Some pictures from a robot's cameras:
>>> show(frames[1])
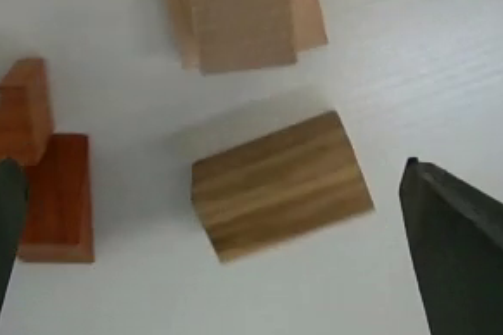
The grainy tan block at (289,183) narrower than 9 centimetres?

yes

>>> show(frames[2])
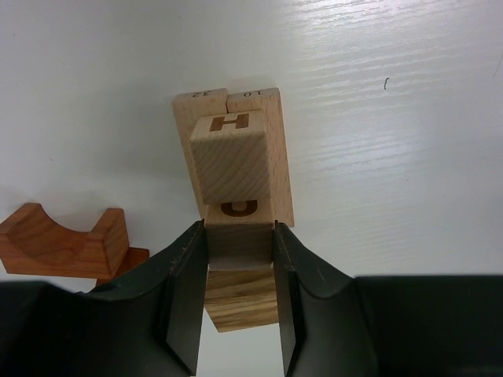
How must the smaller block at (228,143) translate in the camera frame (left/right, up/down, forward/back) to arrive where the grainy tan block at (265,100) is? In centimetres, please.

2 centimetres right, 2 centimetres up and 2 centimetres forward

